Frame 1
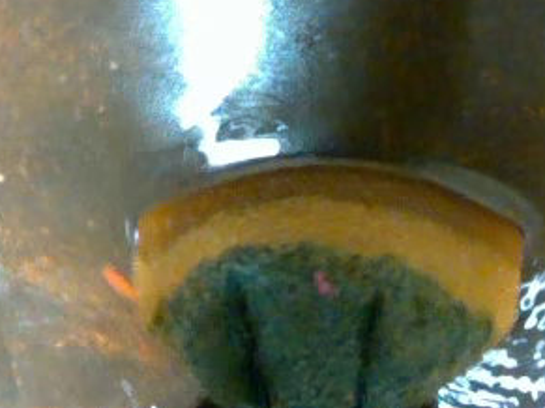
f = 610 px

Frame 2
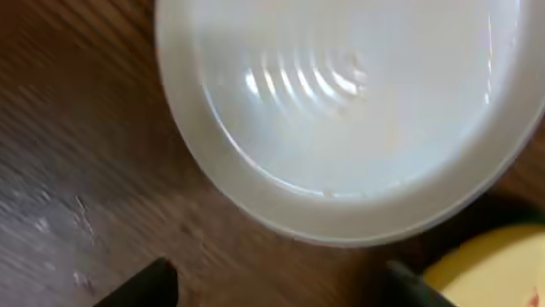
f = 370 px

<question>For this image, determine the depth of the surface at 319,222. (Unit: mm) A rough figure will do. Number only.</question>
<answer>189</answer>
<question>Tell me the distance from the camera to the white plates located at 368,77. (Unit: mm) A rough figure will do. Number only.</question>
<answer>175</answer>
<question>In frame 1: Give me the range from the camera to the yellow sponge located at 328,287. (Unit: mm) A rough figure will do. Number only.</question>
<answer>68</answer>
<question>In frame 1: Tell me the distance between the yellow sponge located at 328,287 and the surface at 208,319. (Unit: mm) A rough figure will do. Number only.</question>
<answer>15</answer>
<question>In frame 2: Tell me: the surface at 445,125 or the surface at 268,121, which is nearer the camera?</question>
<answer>surface at 268,121</answer>
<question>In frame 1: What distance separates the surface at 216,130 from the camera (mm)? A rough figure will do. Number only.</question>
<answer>81</answer>
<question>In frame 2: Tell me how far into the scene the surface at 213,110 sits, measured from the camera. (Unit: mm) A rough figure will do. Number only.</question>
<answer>157</answer>
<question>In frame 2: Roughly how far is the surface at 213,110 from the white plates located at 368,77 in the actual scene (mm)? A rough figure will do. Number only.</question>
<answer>75</answer>
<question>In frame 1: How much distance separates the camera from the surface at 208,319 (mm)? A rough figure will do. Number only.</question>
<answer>72</answer>
